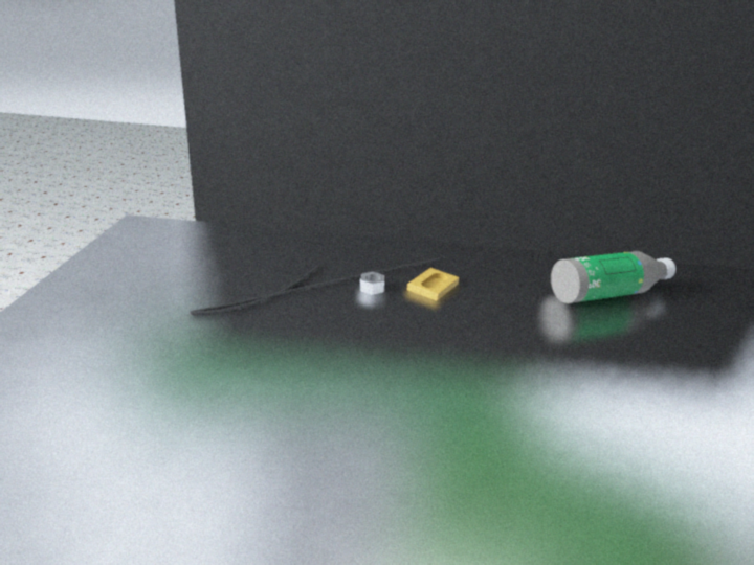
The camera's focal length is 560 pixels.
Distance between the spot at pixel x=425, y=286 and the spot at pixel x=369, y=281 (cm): 8.7
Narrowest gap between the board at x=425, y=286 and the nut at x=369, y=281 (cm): 3.4
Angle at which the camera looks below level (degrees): 28
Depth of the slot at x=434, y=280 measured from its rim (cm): 0.9
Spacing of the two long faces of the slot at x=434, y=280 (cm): 2.4
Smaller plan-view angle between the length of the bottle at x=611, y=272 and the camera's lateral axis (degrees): 20
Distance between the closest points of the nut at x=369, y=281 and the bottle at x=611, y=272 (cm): 24.1
